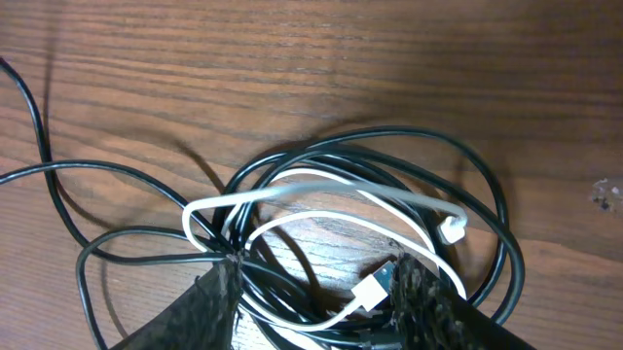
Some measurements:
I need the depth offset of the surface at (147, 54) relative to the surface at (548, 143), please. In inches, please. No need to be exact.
approximately 2 inches
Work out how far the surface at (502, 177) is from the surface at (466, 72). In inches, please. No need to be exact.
approximately 2 inches
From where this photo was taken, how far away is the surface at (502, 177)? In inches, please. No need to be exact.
approximately 6 inches
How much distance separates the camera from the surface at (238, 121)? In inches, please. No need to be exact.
approximately 7 inches
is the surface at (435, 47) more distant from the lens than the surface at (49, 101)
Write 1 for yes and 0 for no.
0
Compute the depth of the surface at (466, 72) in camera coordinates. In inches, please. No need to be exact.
approximately 6 inches
